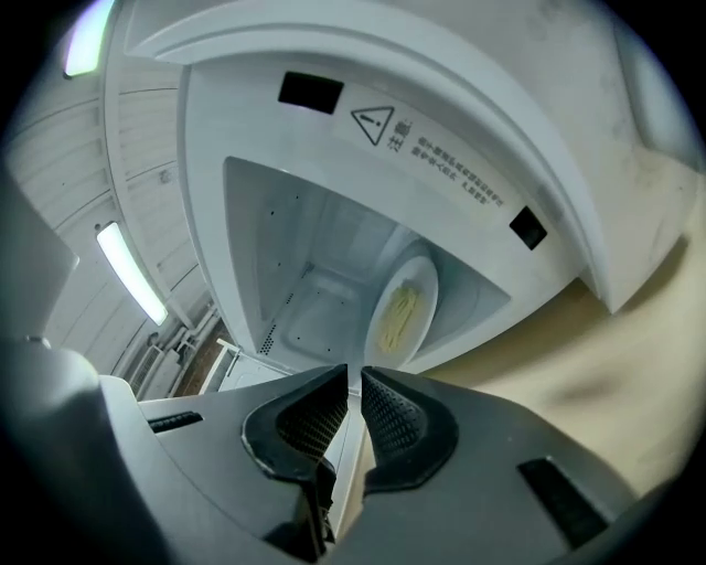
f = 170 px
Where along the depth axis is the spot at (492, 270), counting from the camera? Close to 0.075 m.
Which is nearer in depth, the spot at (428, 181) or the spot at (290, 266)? Closer: the spot at (428, 181)
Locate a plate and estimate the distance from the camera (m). (403, 313), 0.173 m
